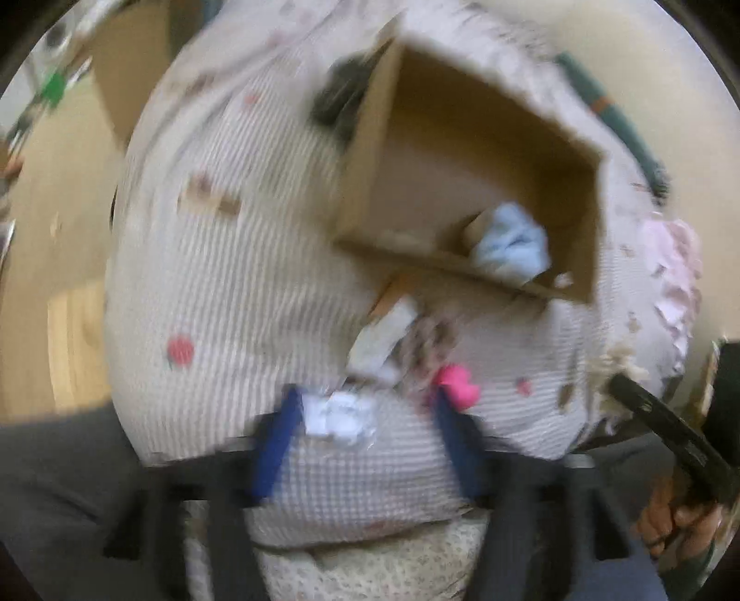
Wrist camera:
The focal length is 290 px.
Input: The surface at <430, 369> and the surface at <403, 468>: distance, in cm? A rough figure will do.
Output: That's roughly 9cm.
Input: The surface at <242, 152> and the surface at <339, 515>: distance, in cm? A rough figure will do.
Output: That's roughly 34cm.
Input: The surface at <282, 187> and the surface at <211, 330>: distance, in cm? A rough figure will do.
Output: That's roughly 15cm.
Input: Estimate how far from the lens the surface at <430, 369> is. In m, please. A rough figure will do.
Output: It's about 0.24m away.
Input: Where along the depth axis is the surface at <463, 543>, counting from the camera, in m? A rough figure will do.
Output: I'd say 0.24m.
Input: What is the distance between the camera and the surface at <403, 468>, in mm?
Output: Around 202mm.
